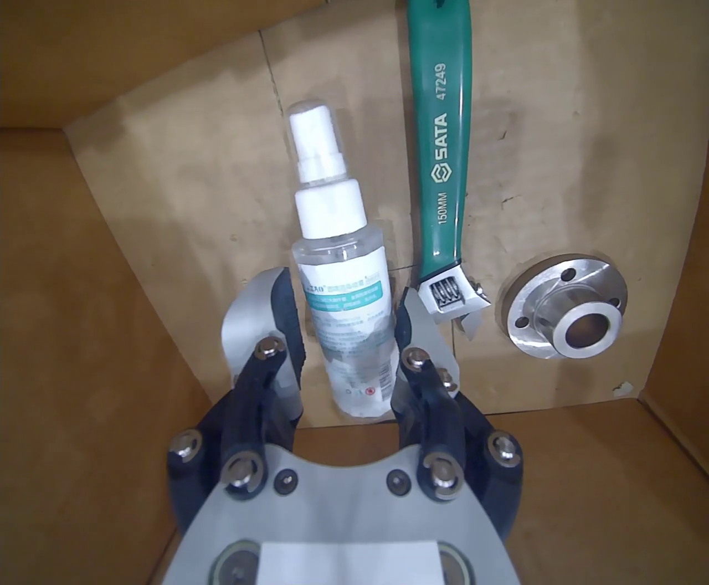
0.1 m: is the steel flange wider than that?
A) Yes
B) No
B) No
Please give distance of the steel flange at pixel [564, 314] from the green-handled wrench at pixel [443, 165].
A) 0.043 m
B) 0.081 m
B) 0.081 m
